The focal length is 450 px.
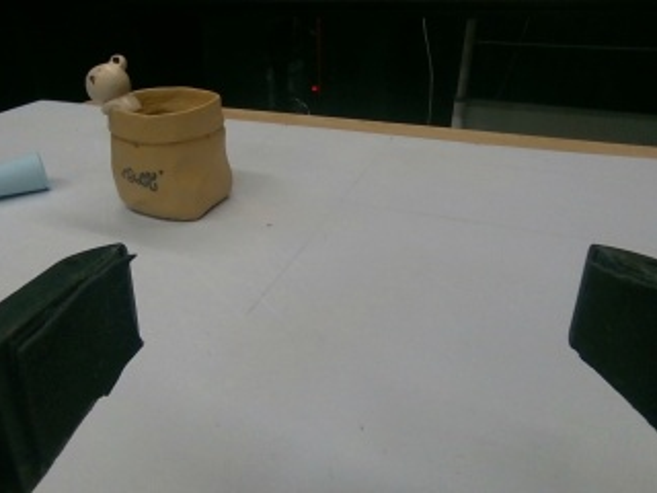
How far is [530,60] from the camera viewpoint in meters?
1.50

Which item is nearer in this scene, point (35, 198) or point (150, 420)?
point (150, 420)

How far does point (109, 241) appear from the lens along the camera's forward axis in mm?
294

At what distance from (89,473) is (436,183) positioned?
291 millimetres

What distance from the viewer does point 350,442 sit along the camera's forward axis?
0.17 meters

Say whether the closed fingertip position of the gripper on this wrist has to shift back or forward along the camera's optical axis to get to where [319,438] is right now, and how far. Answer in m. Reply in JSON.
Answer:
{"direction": "forward", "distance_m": 0.057}

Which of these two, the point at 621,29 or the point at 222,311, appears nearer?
the point at 222,311

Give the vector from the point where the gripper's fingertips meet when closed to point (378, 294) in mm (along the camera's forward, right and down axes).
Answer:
(129, 21, 19)

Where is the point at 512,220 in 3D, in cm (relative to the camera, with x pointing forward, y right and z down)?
(30.2, 12.3, -1.7)

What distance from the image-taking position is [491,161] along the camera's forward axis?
38.5 cm

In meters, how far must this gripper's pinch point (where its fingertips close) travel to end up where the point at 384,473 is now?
0.09

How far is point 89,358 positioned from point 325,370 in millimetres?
138

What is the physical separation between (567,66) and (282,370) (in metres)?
1.64

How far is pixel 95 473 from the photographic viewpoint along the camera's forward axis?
15.9 cm

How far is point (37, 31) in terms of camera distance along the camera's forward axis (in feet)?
3.46

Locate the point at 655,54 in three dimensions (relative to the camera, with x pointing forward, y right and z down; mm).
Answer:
(1367, 988, -580)

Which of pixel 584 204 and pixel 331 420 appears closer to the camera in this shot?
pixel 331 420

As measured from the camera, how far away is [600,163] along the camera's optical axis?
0.37 m

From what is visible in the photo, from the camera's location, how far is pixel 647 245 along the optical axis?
0.27m

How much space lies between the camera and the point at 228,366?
201 mm

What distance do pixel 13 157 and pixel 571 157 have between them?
523 mm

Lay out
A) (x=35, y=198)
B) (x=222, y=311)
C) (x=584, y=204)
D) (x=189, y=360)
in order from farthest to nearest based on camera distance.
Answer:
(x=35, y=198)
(x=584, y=204)
(x=222, y=311)
(x=189, y=360)

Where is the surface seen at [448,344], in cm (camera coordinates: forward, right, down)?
(21.0, 5.6, 4.6)

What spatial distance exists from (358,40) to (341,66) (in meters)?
0.15

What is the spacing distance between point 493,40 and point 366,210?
146.7cm

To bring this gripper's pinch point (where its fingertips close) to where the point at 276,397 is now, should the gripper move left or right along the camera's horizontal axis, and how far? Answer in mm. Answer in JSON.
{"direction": "left", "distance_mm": 27}

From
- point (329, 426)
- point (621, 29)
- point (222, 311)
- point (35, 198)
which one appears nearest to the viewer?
point (329, 426)
